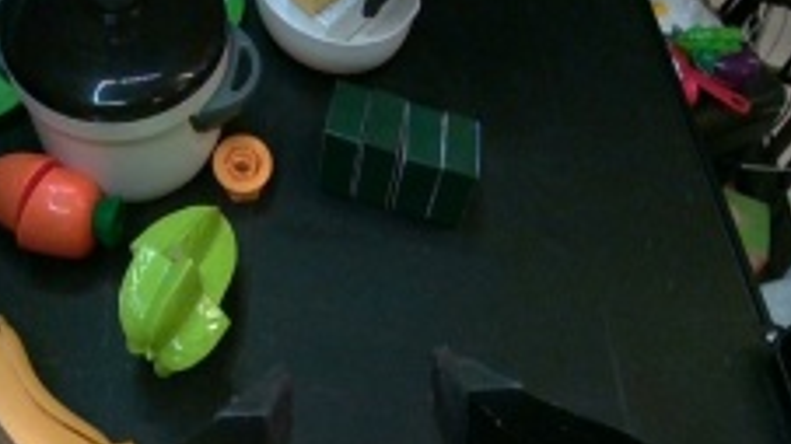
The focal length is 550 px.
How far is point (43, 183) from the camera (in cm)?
28.6
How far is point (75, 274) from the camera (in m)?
0.30
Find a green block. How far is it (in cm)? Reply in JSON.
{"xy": [404, 152], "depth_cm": 32.2}
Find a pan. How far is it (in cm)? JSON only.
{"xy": [113, 64], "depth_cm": 27.5}
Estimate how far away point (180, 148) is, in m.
0.31
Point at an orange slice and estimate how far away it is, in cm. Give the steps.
Pixel: (246, 169)
Opposite edges: (220, 143), (265, 187)
Size in pixels = sqrt((265 - 220)^2 + (187 - 143)^2) = 63 px
Physical size: about 3.6 cm
Depth = focal length * physical size / size in pixels = 550 * 3.6 / 63 = 31.4 cm
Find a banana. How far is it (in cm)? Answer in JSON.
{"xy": [36, 424], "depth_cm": 23.9}
